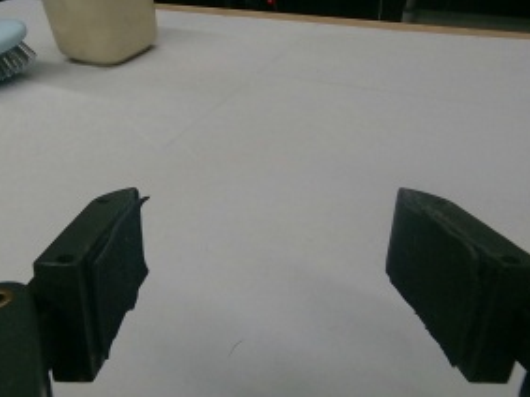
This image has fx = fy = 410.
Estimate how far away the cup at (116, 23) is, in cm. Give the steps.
Real size ~ 9.6 cm
Endpoints: (49, 23), (156, 23)
Size in pixels = 156 - 49 = 107 px
Depth = focal length * real size / size in pixels = 410 * 9.6 / 107 = 36.8 cm
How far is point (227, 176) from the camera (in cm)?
22.9
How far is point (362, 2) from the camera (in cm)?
150.5
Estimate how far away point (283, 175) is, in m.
0.227
